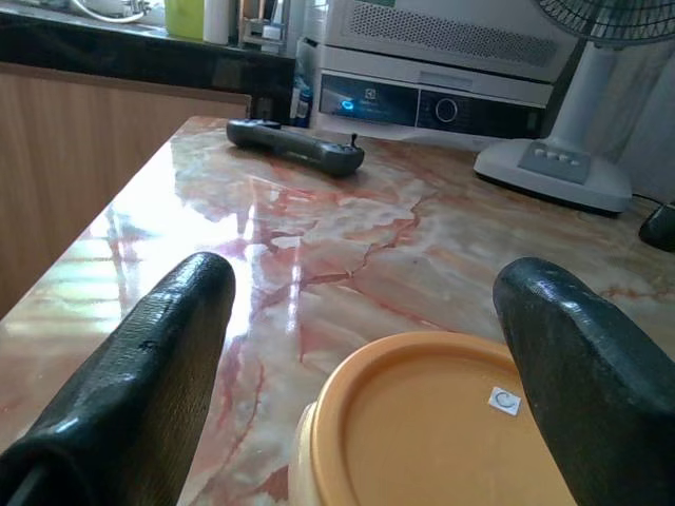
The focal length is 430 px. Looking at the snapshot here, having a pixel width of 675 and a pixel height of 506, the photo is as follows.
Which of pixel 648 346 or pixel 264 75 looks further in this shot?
pixel 264 75

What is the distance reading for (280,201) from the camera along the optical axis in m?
0.416

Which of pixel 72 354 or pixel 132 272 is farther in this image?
pixel 132 272

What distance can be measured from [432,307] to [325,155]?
26.3 centimetres

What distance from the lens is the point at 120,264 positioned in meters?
0.284

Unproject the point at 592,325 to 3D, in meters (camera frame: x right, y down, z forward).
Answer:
(0.043, 0.012, 0.070)

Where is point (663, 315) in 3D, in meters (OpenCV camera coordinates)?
(0.264, 0.051, 0.337)

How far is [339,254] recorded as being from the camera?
340 mm

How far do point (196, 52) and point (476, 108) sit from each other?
552 mm

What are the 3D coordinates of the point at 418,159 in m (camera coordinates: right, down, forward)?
(0.123, -0.144, 0.650)

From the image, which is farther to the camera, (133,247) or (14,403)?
(133,247)

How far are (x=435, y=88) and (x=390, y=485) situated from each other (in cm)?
79.4

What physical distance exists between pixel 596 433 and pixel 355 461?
81 mm

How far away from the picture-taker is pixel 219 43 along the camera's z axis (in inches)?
32.97

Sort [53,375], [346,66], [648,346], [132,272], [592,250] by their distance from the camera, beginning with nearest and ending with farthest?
[648,346] → [53,375] → [132,272] → [592,250] → [346,66]

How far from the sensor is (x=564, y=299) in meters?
0.078

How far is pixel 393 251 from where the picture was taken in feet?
1.184

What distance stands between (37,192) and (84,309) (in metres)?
0.796

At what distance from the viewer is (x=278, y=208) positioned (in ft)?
1.322

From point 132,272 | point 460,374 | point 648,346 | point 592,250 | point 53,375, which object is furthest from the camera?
point 592,250

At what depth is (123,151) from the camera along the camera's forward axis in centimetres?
85.4

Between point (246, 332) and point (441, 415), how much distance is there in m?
0.130

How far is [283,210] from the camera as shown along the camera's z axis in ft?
1.312
